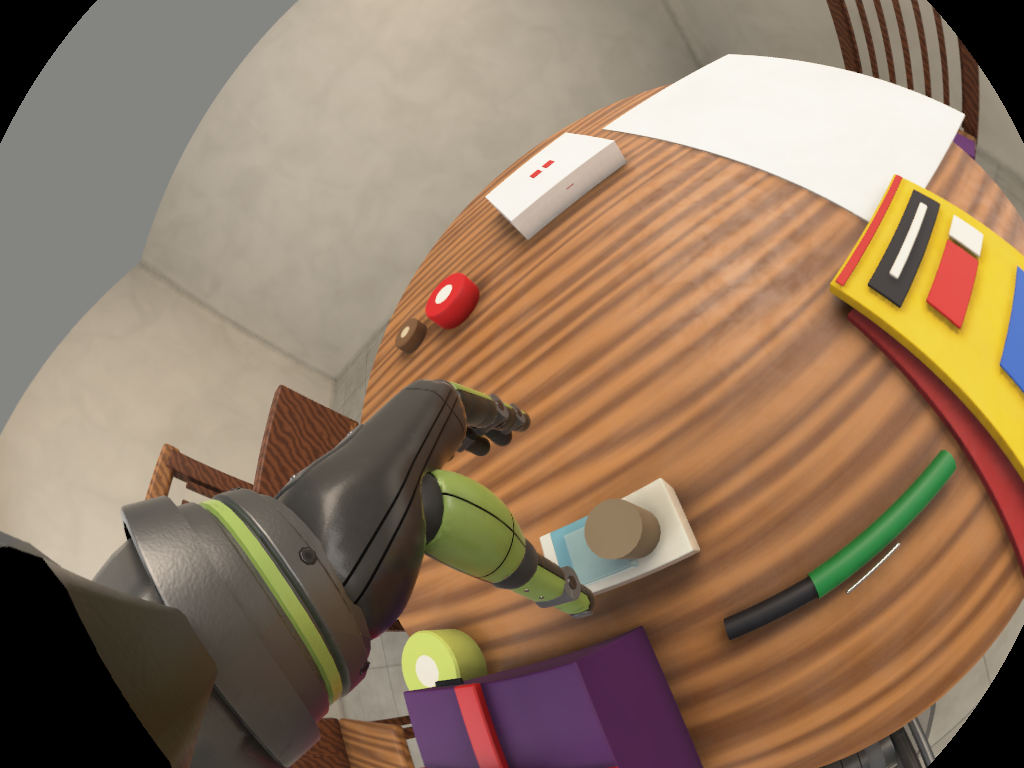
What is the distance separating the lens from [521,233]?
675mm

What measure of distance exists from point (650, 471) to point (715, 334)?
0.17 meters

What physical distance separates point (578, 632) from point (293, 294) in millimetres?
3285

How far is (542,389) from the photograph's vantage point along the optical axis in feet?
1.50

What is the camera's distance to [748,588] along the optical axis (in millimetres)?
205

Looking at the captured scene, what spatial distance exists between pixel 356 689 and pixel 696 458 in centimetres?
229.8

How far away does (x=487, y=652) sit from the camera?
1.046 feet

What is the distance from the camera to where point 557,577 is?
0.12m

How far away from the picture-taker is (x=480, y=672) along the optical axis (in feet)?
0.98

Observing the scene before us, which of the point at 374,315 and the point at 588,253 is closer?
the point at 588,253

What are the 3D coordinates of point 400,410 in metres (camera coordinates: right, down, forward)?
(-0.038, 0.009, 0.112)

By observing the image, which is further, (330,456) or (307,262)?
(307,262)

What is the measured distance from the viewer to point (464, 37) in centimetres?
156.9

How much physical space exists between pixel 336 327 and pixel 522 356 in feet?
10.01

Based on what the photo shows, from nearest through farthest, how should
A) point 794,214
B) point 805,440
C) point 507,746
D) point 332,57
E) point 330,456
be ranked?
point 330,456 < point 507,746 < point 805,440 < point 794,214 < point 332,57

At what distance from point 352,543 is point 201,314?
11.932ft

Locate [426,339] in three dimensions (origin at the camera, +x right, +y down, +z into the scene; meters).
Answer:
(-0.190, -0.099, 0.736)

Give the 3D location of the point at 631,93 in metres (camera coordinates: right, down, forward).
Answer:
(1.064, -2.587, 2.124)

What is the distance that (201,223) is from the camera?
180.4cm

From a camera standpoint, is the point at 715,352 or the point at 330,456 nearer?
the point at 330,456

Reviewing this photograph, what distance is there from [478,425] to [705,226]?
445 millimetres

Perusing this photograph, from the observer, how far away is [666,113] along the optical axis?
58.2cm

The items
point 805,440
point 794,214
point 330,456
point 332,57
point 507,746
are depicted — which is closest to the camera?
point 330,456
